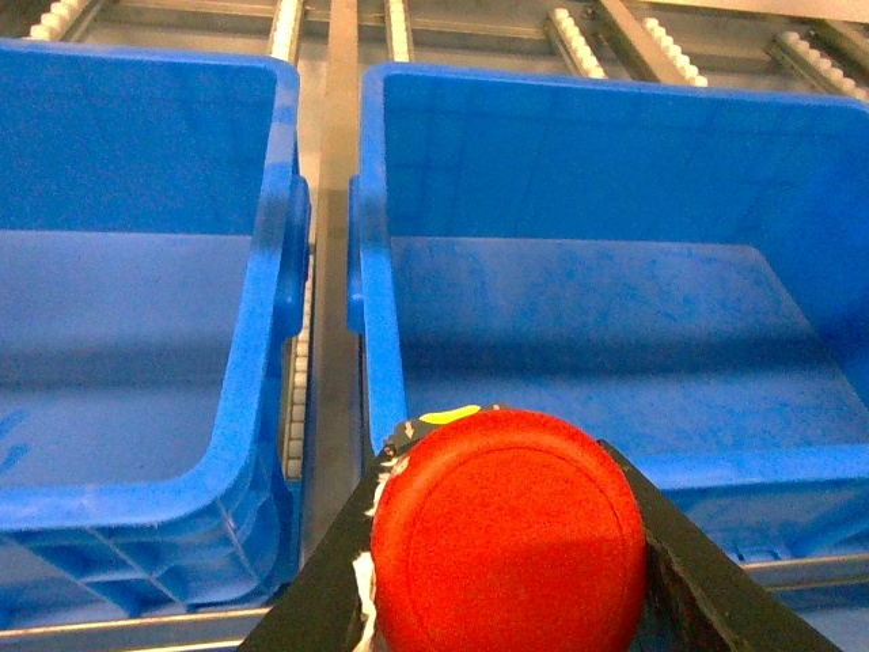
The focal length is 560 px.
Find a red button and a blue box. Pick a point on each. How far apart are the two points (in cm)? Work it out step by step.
Red button: pixel (508, 539), depth ≈ 6.8 cm
Blue box: pixel (155, 211), depth ≈ 44.4 cm
Difference across the image ≈ 27.8 cm
Depth difference = 44.4 − 6.8 = 37.6 cm
Straight-line distance = √(difference across the image² + depth difference²) = √(27.8² + 37.6²) = 46.8 cm
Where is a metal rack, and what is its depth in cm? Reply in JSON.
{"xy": [737, 44], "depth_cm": 101.5}
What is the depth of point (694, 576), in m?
0.065
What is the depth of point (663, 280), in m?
0.521
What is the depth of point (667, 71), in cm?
80.5
